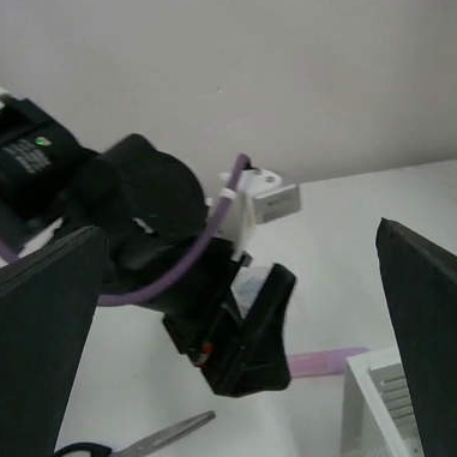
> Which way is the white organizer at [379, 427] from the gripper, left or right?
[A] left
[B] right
B
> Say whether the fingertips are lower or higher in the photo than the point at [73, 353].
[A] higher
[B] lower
A
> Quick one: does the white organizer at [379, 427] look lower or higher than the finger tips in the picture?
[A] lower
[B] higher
A
